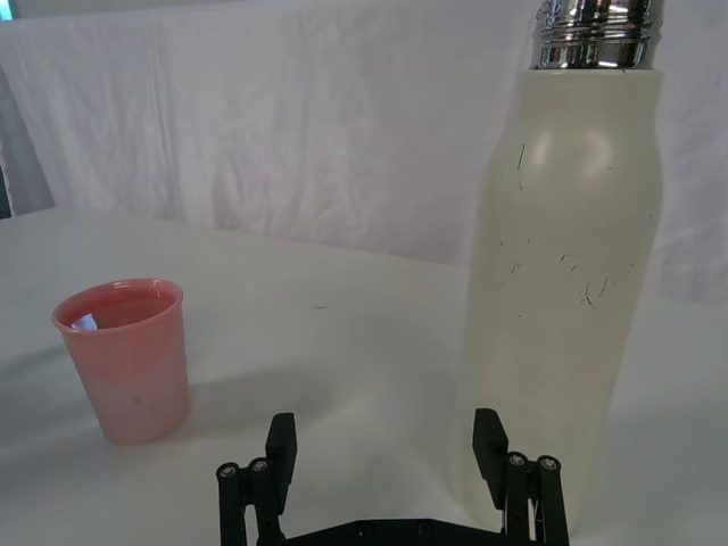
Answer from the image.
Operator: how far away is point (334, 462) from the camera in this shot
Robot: 25.6 cm
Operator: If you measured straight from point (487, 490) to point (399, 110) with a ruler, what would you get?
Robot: 47.1 cm
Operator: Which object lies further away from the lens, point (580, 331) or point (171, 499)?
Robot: point (171, 499)
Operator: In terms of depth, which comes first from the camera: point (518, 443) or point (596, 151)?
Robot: point (596, 151)
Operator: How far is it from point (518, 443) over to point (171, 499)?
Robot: 17.7 cm
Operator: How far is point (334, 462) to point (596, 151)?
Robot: 20.7 cm
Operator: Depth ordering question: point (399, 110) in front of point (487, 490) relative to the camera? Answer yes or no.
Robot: no
